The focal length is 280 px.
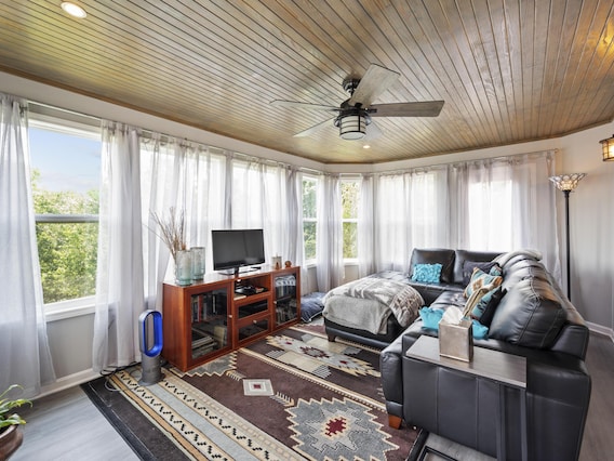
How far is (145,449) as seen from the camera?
66.8 inches

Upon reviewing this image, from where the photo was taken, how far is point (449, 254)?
433 cm

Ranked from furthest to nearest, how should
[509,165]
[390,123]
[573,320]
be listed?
[509,165] → [390,123] → [573,320]

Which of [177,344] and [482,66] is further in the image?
[177,344]

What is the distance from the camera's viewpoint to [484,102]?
2.88 m

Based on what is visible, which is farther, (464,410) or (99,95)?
(99,95)

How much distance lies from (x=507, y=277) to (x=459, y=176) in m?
2.57

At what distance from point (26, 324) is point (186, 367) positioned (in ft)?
4.15

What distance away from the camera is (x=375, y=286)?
319 cm

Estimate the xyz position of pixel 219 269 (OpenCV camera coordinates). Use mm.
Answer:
(-1013, 457, 3239)

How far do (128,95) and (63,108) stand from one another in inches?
20.6

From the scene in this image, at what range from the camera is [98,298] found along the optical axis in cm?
251

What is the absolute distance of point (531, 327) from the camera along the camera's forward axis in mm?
1553

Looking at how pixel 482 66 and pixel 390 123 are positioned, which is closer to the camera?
pixel 482 66

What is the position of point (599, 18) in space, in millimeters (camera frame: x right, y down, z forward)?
(1742, -1261, 1705)

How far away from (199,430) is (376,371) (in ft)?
5.05

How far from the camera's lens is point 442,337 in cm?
140

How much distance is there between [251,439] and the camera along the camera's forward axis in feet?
5.83

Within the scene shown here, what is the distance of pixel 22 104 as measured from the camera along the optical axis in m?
2.15

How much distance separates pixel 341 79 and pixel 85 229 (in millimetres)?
2713

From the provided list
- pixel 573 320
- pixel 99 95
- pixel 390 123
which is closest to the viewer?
pixel 573 320

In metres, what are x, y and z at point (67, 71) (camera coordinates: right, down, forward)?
(-1.91, -1.26, 2.21)

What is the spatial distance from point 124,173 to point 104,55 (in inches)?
39.6
